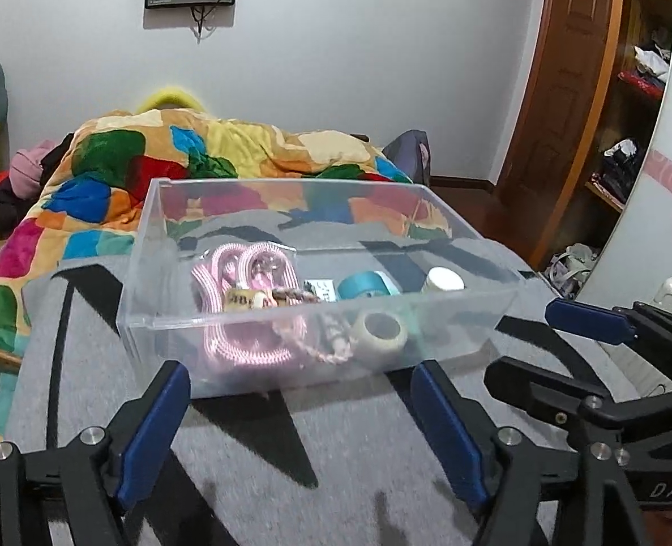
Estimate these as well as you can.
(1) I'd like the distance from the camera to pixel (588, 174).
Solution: About 1150 mm
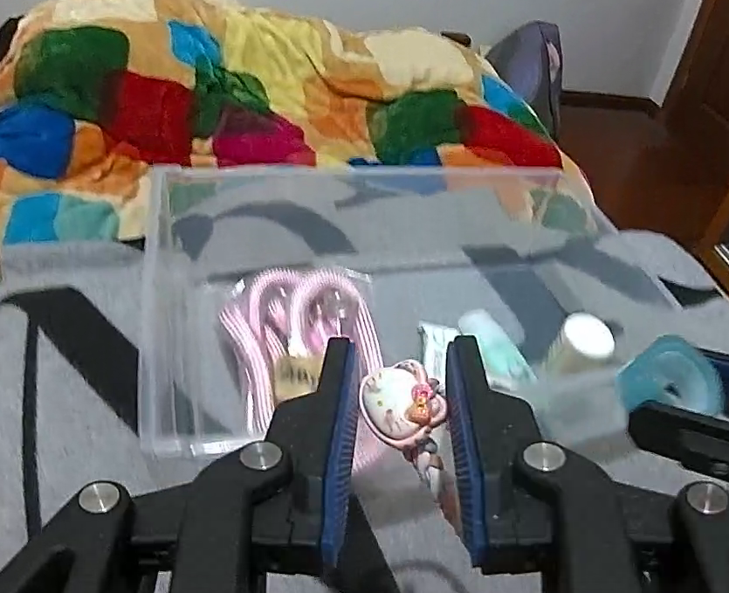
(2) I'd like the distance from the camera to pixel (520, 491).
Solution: About 77 mm
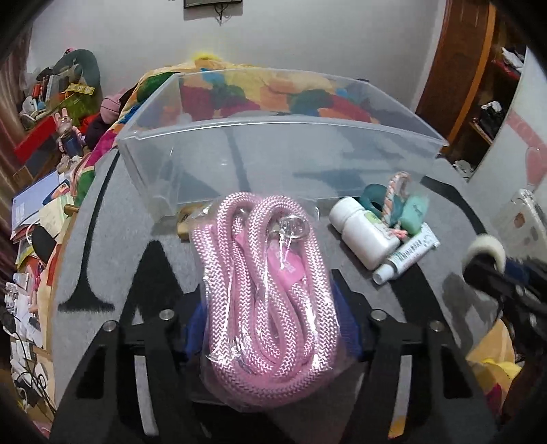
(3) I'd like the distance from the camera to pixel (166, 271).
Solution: About 123 mm
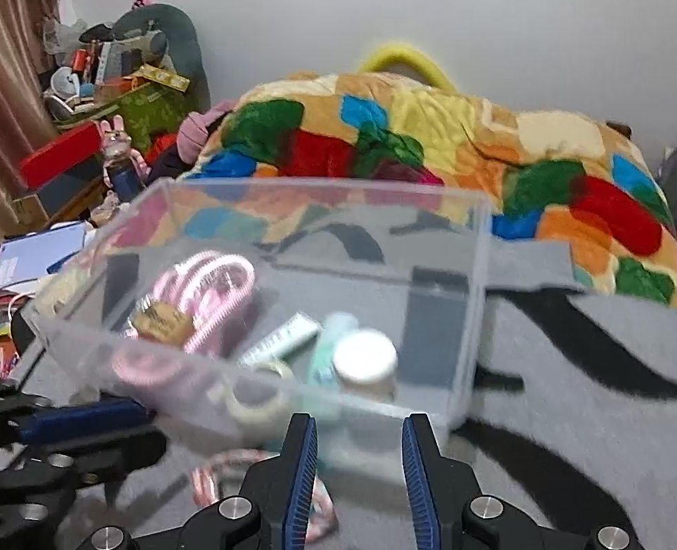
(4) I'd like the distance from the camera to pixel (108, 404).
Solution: About 157 mm
